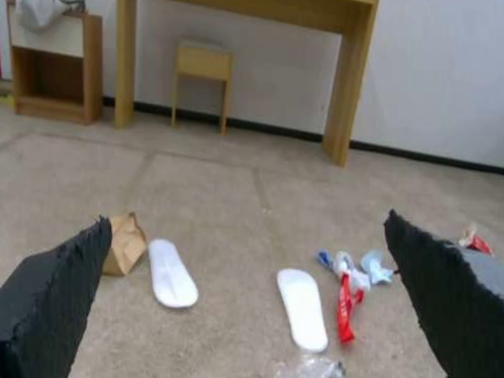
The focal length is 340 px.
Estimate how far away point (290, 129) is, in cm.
240.1
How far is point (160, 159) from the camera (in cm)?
161.9
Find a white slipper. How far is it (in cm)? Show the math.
Position in the image: (175, 290)
Opposite edges: (152, 283), (184, 266)
Size in pixels = sqrt((184 - 152)**2 + (283 - 266)**2) = 36 px
Real size ~ 9.7 cm
Depth = focal length * real size / size in pixels = 340 * 9.7 / 36 = 91.6 cm
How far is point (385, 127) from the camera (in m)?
2.38
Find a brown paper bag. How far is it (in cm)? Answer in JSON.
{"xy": [129, 238], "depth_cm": 91.8}
